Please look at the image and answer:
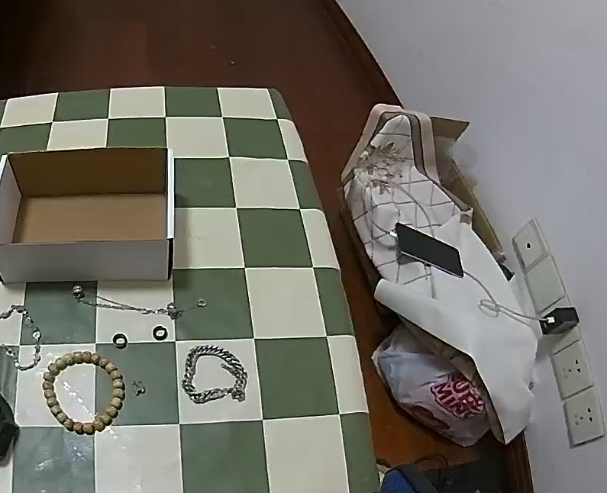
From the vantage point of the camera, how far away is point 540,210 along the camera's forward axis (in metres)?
0.91

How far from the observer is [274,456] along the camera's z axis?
0.39 metres

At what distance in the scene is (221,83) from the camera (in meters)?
1.41

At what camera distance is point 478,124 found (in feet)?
3.57

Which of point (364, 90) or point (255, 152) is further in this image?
point (364, 90)

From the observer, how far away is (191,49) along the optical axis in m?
1.50

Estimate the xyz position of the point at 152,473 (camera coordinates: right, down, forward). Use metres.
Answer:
(-0.125, 0.194, 0.355)

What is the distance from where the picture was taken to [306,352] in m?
0.46

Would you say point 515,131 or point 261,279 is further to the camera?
point 515,131

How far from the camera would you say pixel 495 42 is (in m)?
0.98

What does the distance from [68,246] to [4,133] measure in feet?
0.92

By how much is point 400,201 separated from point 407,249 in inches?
5.03

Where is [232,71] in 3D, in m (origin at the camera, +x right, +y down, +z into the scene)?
(-0.202, -0.578, 1.461)

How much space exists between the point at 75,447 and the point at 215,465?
0.13 metres

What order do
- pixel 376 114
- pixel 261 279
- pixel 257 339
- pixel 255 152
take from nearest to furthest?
pixel 257 339, pixel 261 279, pixel 255 152, pixel 376 114

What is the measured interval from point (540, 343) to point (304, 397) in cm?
67.4

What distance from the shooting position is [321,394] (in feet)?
1.45

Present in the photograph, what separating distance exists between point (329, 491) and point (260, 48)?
1.52 meters

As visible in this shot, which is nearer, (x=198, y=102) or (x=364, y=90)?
(x=198, y=102)

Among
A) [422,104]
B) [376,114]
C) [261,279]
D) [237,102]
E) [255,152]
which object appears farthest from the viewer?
[422,104]

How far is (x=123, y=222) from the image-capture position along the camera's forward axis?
0.49 metres

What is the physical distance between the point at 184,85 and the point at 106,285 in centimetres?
107.7

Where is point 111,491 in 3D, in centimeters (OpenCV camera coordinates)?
(-15.7, 20.7, 33.5)
